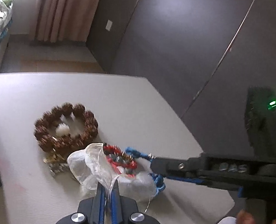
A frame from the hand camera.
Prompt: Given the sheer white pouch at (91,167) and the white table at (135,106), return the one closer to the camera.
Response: the sheer white pouch

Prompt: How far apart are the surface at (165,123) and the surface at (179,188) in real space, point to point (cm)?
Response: Around 13.7 centimetres.

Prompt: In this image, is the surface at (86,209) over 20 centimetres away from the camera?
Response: No.

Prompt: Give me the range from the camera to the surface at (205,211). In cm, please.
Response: About 20.1 centimetres from the camera.

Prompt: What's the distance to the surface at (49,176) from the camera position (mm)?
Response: Depth: 153 millimetres.

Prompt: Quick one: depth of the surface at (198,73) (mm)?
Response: I'd say 716 millimetres.

